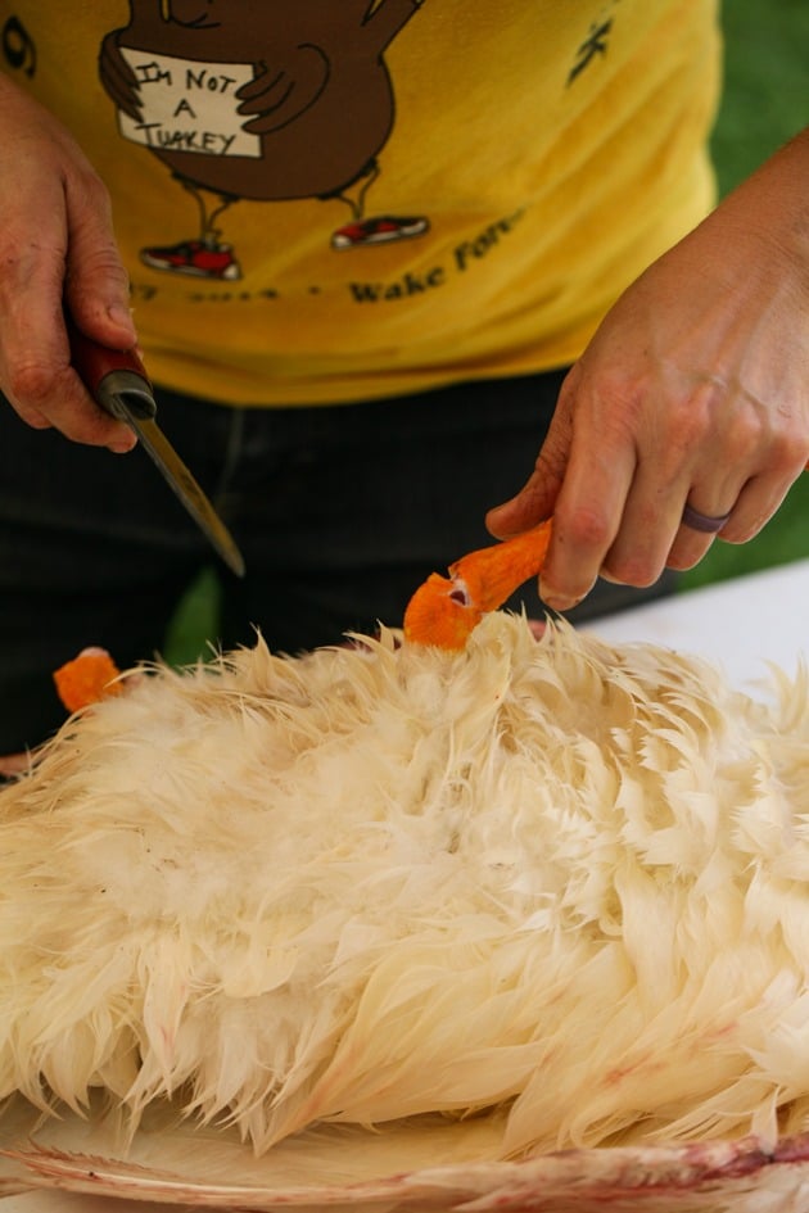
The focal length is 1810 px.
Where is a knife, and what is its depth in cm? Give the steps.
Position in the image: (140, 417)
Edges: (66, 317), (243, 574)
Span in pixels = sqrt((243 - 66)**2 + (574 - 317)**2) = 312 px
Physical span ~ 14.4 cm
Distance = focal length * physical span / span in pixels = 1810 * 14.4 / 312 = 83.5 cm
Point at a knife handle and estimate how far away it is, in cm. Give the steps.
Position in the image: (111, 375)
Edges: (64, 318), (152, 416)
Span in pixels = sqrt((152 - 64)**2 + (416 - 318)**2) = 132 px
Physical span ~ 6.0 cm
Distance = focal length * physical span / span in pixels = 1810 * 6.0 / 132 = 82.3 cm
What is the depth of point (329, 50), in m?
0.903
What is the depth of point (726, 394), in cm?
81.2
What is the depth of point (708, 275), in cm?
82.4
